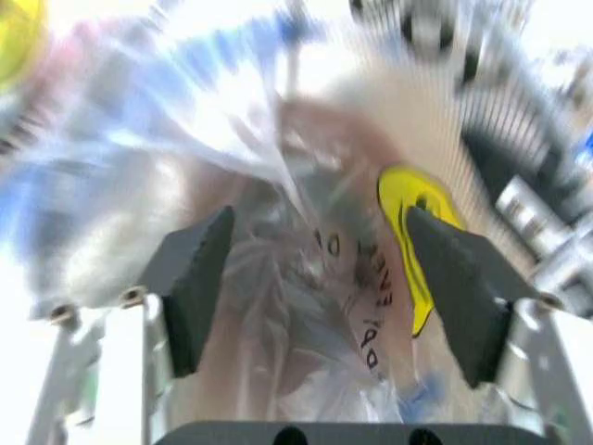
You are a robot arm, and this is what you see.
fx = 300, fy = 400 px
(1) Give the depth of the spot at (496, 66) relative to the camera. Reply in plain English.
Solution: The camera sees the spot at (496, 66) at a depth of 5.6 inches.
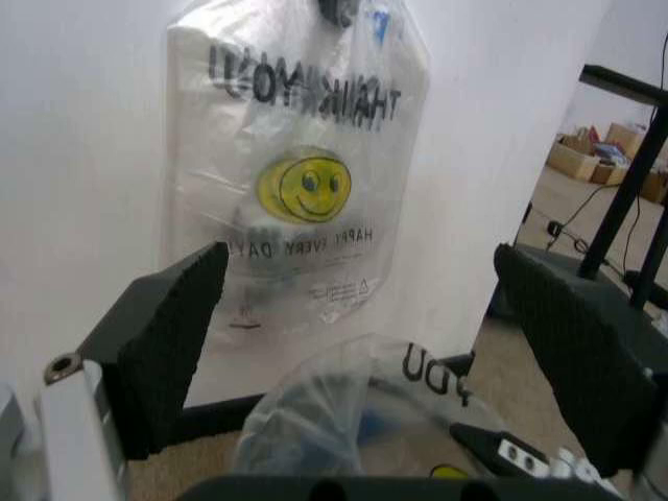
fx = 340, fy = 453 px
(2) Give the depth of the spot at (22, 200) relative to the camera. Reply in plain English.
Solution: The camera sees the spot at (22, 200) at a depth of 13.3 inches.
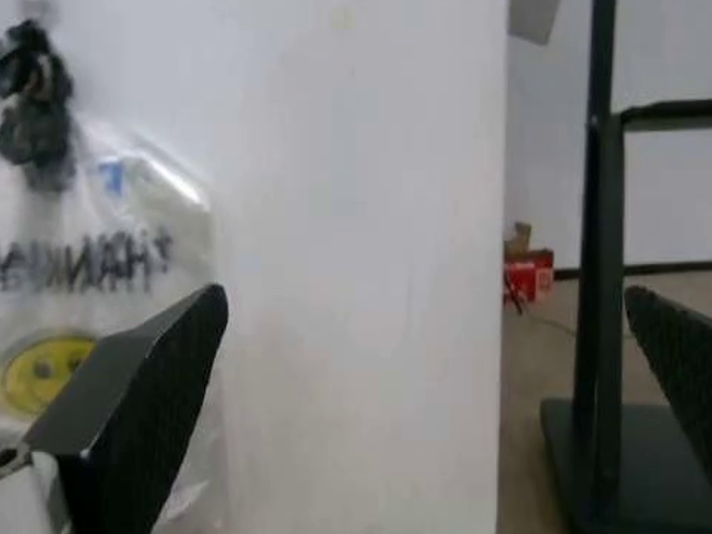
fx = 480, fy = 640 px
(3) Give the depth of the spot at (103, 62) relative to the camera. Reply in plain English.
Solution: The camera sees the spot at (103, 62) at a depth of 20.4 inches.
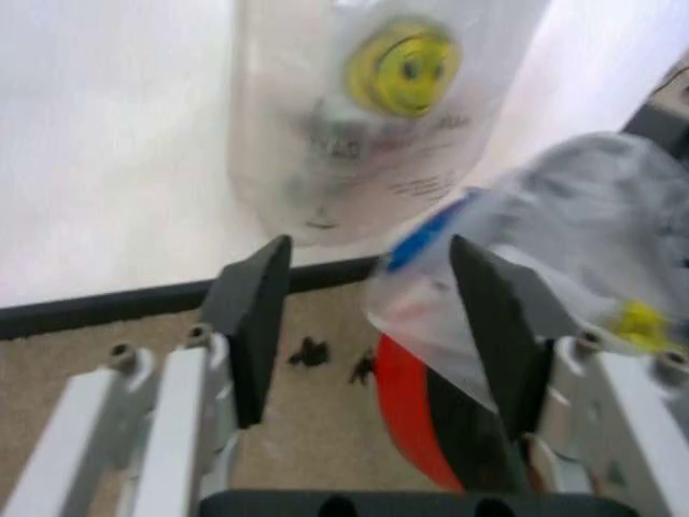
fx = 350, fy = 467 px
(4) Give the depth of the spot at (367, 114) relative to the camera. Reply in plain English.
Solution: The camera sees the spot at (367, 114) at a depth of 13.7 inches.
